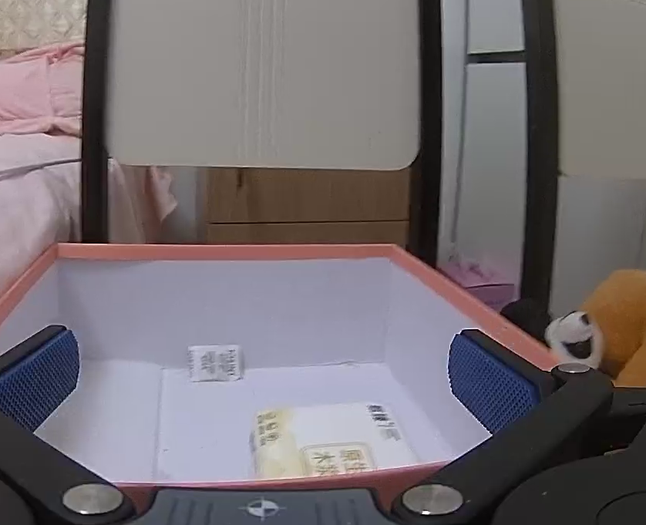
[request] How far off is the white tissue pack seen at (330,441) from the spot at (358,453), in cm? Use a full sentence.
[reply] The spot at (358,453) and the white tissue pack seen at (330,441) sit about 2 cm from each other.
[request] How far off is the spot at (511,306) from the spot at (234,37), in cm? Use a full sentence.
[reply] The spot at (234,37) and the spot at (511,306) sit about 33 cm from each other.
[request] How far off is the spot at (413,201) from the spot at (553,185), in cm? Use a full sentence.
[reply] The spot at (553,185) and the spot at (413,201) sit about 15 cm from each other.
[request] How far off is the spot at (612,114) from the spot at (223,336), in cm? Use a full sentence.
[reply] The spot at (223,336) and the spot at (612,114) sit about 47 cm from each other.
